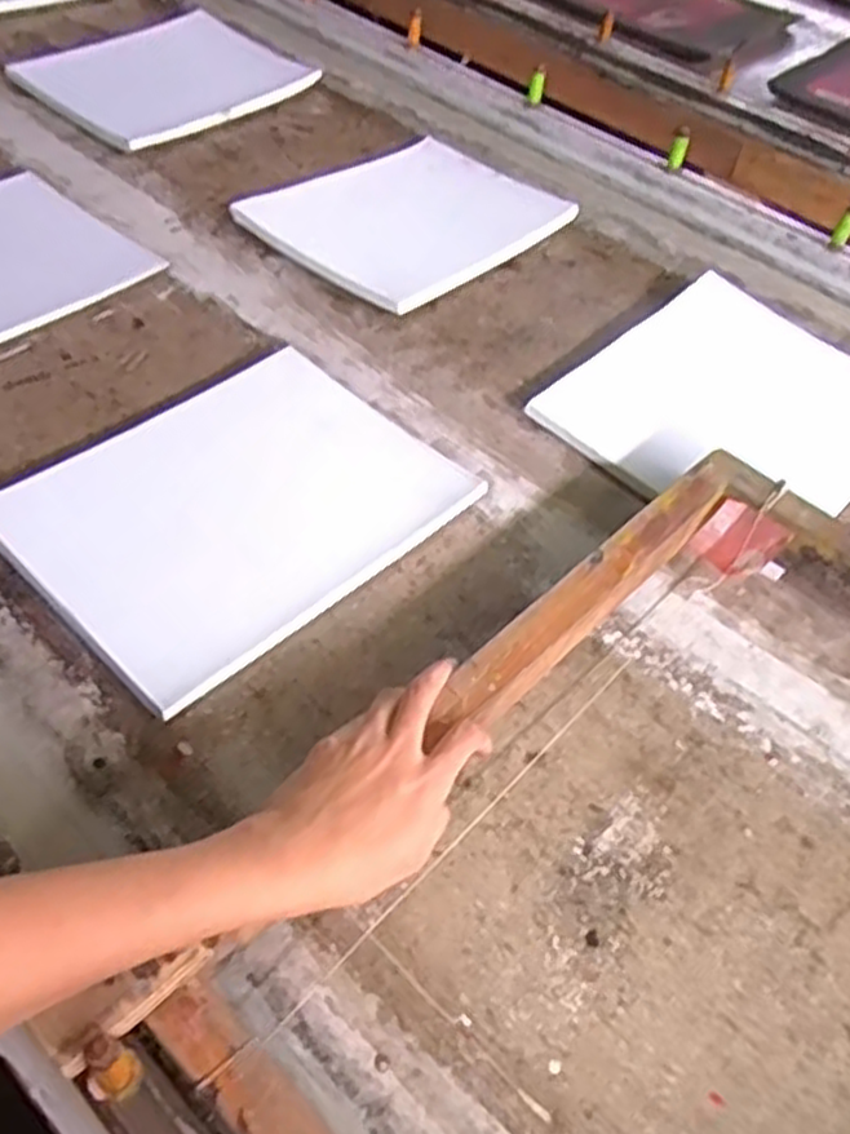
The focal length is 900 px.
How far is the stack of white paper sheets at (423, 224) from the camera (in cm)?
89.0
